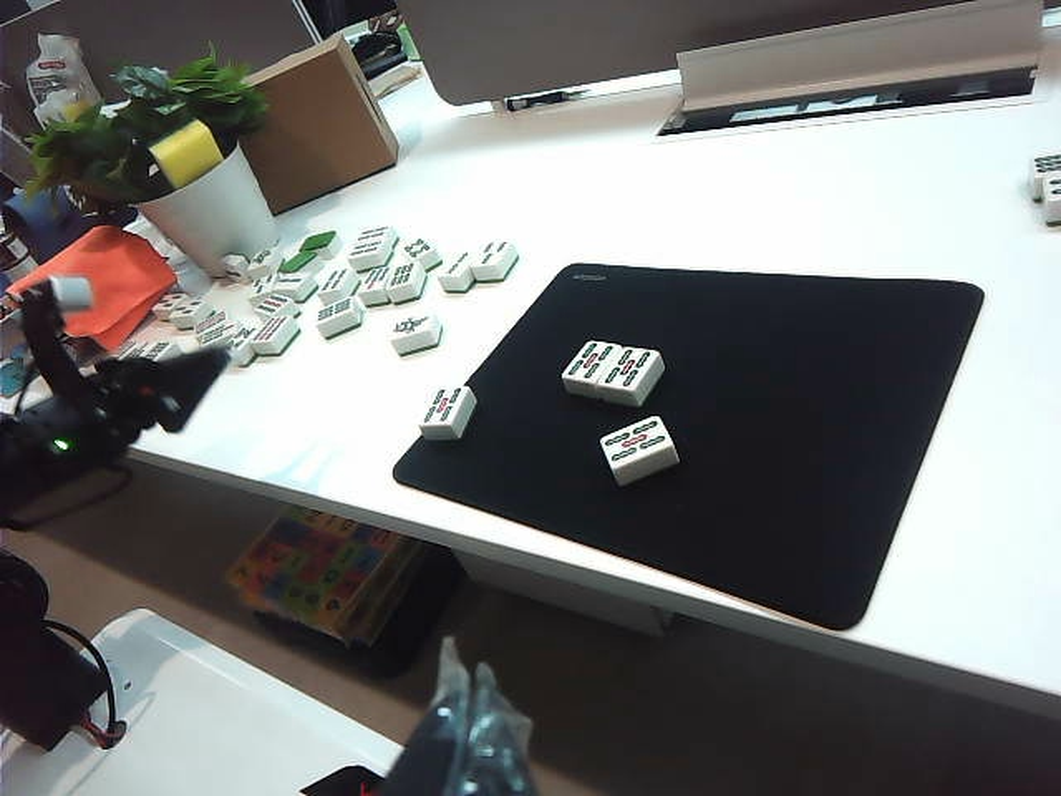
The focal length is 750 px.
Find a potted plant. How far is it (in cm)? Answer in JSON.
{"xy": [222, 211], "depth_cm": 101.2}
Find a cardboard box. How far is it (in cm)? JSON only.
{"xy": [324, 116], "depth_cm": 108.5}
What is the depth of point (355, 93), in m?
1.070
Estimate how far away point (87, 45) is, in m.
1.438
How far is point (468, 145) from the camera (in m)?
1.093
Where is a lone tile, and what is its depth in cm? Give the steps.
Location: (450, 413)
Opposite edges: (438, 439), (459, 387)
Span in the image = √((459 - 438)² + (439 - 387)²) = 56 px
Real span ≈ 4.6 cm
Distance from the camera = focal length × real span / span in the image = 750 × 4.6 / 56 = 61.6 cm
